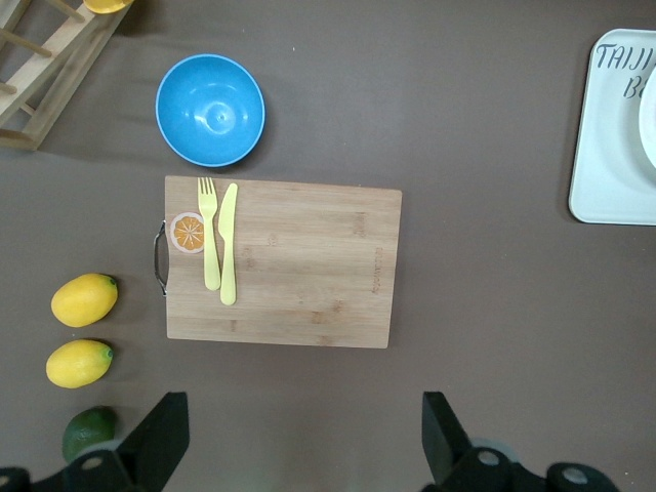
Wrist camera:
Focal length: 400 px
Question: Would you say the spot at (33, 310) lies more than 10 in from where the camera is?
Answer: yes

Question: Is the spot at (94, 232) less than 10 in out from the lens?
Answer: no

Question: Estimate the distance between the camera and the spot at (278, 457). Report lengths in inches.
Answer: Estimated at 25.1 in.

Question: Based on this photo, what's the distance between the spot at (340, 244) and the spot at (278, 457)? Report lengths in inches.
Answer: roughly 14.3 in

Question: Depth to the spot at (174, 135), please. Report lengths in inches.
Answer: The depth is 20.1 in.

